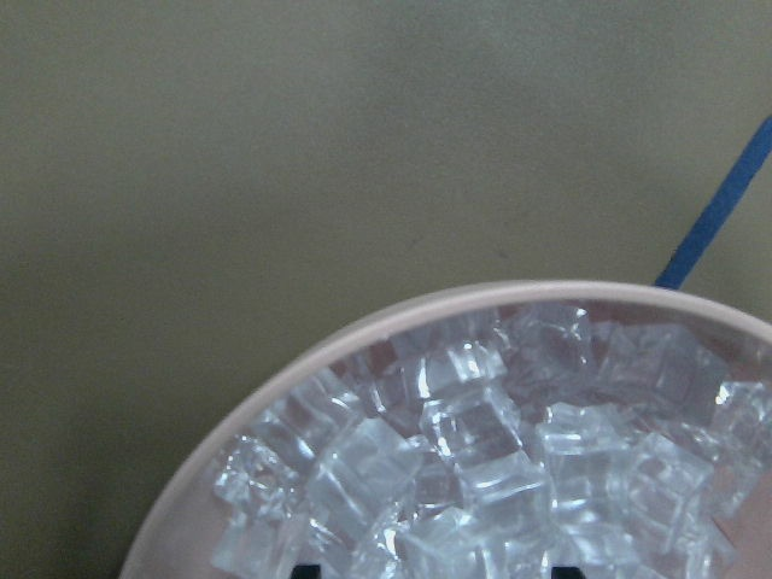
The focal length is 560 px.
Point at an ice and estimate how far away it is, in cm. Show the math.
Location: (471, 427)
Opposite edges: (429, 440), (517, 414)
Span in the image = √((517 - 429)² + (440 - 414)²) = 92 px
Physical span ≈ 2.8 cm
Depth = focal length · physical span / span in the image = 560 · 2.8 / 92 = 17.0 cm
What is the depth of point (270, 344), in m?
0.210
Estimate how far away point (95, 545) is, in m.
0.222
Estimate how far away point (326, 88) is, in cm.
19.3
